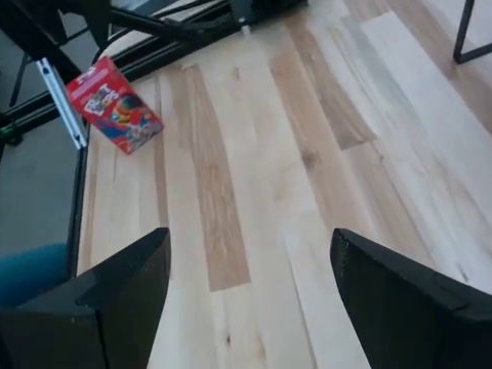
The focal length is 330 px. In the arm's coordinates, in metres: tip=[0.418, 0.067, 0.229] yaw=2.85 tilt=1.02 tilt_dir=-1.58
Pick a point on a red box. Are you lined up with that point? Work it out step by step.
Red box: at (114, 105)
Where the gripper would land if lowered vertically: (344, 347)
Error right in the picture ≈ -0.222 m
Error up in the picture ≈ 0.290 m
Picture right, in the arm's axes = (cos(yaw), sin(yaw)) = (cos(2.85), sin(2.85)) = (-0.958, 0.287)
Picture up, in the arm's axes = (-sin(yaw), cos(yaw)) = (-0.287, -0.958)
Move = error right · picture right + error up · picture up = -0.222 · (-0.958, 0.287) + 0.290 · (-0.287, -0.958) = (0.129, -0.342) m
New position = tip + move = (0.418, 0.067) + (0.129, -0.342) = (0.547, -0.275) m
Distance to move = √(0.129² + (-0.342)²) = 0.366 m
Lined up (within 0.02 m)? 0.366 ≥ 0.02, so no
